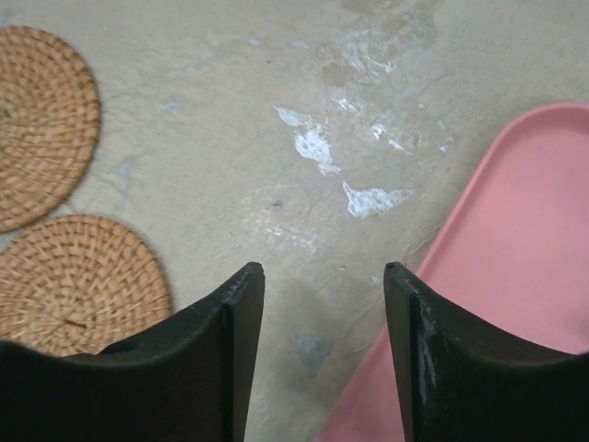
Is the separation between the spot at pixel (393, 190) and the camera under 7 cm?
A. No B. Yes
A
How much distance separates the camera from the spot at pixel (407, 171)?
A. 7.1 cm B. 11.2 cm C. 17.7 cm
C
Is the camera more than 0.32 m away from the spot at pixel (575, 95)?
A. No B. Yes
A
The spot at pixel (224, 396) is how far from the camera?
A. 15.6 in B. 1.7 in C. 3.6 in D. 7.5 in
C
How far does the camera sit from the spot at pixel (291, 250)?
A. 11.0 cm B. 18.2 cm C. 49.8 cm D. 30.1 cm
B
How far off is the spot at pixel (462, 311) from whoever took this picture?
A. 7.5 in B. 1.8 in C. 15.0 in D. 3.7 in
D
